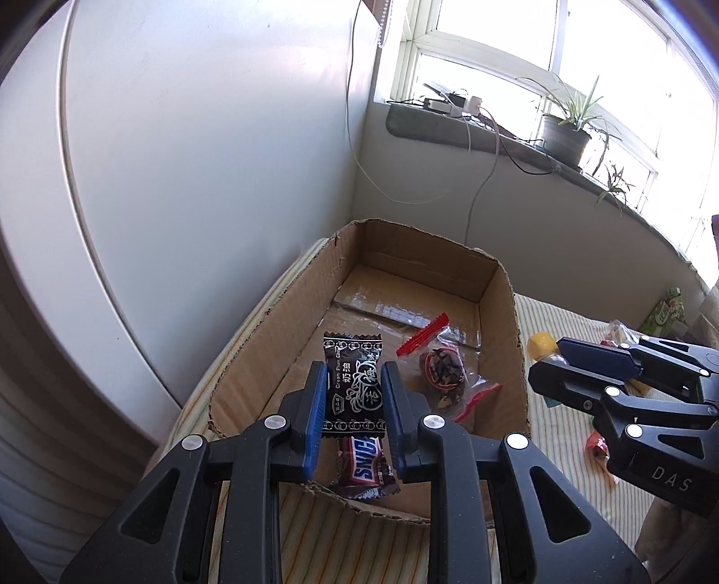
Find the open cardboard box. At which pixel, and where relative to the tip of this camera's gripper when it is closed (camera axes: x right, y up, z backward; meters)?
[417, 247], offset (0.071, 0.091, -0.169)

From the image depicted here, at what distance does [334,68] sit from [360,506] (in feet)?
1.487

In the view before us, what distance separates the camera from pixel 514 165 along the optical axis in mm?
510

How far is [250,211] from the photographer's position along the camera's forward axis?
23.7cm

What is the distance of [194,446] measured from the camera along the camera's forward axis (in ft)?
0.206

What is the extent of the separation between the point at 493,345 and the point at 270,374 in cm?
18.8

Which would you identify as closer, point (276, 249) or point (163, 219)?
point (163, 219)

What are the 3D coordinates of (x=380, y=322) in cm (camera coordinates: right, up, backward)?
(2.5, -2.3, -26.2)

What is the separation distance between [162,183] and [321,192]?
1.067 feet

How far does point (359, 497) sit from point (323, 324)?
15.5cm

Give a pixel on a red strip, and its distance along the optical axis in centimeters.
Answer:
(424, 336), 21.6 centimeters

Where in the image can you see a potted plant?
(566, 134)

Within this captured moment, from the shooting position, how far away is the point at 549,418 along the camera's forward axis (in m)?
0.198

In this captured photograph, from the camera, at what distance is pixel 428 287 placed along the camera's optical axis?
315 mm

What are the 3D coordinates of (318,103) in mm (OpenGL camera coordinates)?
(-46, 251, -290)

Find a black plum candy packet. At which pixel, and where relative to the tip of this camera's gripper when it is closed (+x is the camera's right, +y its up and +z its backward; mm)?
(353,386), offset (0, -2, 17)

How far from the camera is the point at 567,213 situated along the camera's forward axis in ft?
1.733

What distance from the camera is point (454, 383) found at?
0.602 ft

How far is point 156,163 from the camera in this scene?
11.1 centimetres

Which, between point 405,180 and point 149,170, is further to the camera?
point 405,180
